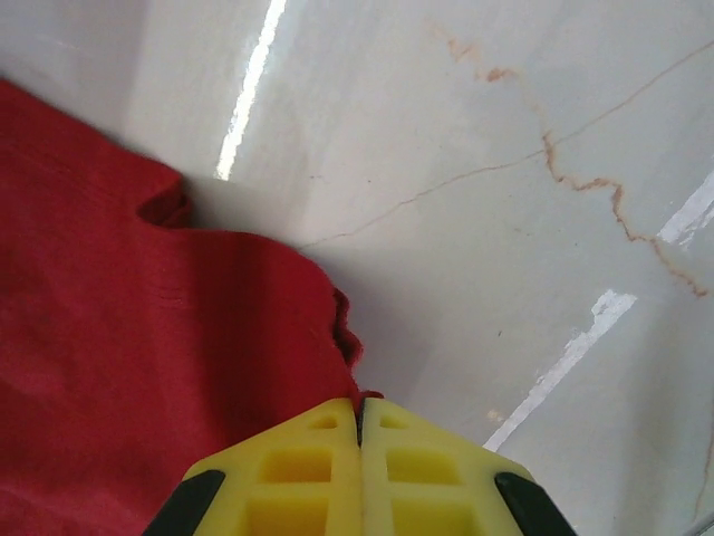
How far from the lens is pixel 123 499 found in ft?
0.616

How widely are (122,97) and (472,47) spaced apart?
0.367ft

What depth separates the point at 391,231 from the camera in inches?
5.03

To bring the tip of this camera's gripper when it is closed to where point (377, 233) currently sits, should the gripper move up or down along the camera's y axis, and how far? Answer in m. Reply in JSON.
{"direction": "up", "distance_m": 0.044}

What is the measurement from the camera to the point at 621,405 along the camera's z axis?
0.398 feet

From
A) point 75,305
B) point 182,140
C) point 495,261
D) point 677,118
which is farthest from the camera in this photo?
point 75,305

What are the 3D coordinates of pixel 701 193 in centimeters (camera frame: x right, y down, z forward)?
(8.0, -1.7, 10.1)

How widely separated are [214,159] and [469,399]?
0.110 m

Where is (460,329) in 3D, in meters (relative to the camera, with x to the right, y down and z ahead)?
(0.031, 0.018, 0.130)

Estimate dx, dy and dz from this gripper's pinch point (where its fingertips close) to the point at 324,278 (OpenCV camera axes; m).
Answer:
(-0.011, -0.030, 0.037)

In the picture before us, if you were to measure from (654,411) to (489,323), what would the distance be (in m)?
0.050

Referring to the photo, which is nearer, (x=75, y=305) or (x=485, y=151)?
(x=485, y=151)

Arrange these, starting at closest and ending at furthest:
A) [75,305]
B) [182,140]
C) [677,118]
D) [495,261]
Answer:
[677,118]
[495,261]
[182,140]
[75,305]

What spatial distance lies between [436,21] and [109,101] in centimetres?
10.9

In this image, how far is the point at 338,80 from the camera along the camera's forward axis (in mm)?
120

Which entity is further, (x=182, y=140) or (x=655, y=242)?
(x=182, y=140)

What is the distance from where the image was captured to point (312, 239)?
0.137 meters

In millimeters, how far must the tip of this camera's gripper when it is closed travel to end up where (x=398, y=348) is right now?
47

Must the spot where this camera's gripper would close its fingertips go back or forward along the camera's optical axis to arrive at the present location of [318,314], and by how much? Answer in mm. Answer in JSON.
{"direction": "forward", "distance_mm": 40}

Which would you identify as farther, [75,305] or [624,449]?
[75,305]

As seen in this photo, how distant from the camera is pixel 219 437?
153 mm

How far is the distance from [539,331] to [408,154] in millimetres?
61

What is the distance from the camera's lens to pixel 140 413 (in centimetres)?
17.9

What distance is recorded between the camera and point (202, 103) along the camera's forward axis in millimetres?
135

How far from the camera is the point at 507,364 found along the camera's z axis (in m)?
0.129

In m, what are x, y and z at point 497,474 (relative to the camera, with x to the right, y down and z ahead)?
(0.020, 0.030, 0.063)
